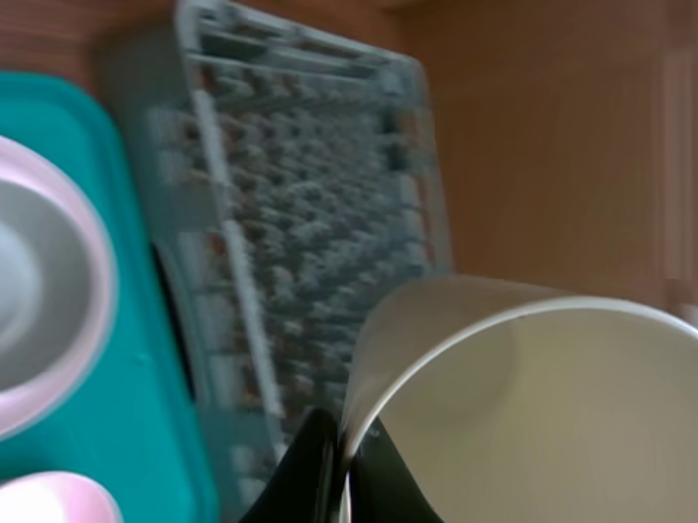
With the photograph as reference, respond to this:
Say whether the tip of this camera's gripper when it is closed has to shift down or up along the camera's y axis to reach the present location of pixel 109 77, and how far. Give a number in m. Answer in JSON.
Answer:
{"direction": "up", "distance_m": 0.176}

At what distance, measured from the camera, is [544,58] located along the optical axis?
834 mm

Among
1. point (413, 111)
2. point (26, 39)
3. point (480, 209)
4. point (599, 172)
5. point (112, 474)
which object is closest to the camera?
point (26, 39)

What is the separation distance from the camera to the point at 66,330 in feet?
1.032

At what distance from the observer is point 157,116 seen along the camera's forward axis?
0.352 m

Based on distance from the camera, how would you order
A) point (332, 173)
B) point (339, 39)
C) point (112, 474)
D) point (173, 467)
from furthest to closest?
point (332, 173) > point (339, 39) > point (173, 467) > point (112, 474)

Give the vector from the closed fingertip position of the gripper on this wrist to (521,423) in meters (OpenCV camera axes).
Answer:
(0.055, 0.016, 0.050)

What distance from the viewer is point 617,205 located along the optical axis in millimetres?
839

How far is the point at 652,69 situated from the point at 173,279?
819 mm

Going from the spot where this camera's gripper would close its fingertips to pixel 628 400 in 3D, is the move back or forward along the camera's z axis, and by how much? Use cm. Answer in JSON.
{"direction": "forward", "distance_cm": 3.0}

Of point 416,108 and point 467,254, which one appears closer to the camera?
point 416,108

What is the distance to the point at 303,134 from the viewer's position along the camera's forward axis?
57.7cm

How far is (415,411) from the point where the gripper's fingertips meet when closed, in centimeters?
6.6

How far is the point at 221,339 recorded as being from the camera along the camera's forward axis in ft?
1.275

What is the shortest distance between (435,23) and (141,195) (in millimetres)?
733

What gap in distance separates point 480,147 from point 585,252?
0.906 ft

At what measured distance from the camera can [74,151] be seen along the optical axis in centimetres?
34.9

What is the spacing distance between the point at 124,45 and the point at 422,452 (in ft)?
1.156

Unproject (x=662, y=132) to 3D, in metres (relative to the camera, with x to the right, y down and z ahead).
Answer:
(0.522, -0.215, 0.788)

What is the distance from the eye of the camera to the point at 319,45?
499mm

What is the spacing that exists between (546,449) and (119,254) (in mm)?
345

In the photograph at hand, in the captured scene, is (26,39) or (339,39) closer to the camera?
(26,39)

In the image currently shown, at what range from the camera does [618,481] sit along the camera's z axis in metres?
0.126

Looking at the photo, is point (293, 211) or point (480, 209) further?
point (480, 209)

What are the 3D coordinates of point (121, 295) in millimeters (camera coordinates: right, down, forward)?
(-184, 28, 377)

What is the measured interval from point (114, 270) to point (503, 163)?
0.742 meters

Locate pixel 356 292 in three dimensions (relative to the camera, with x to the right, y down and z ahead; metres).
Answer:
(0.011, 0.044, 0.675)
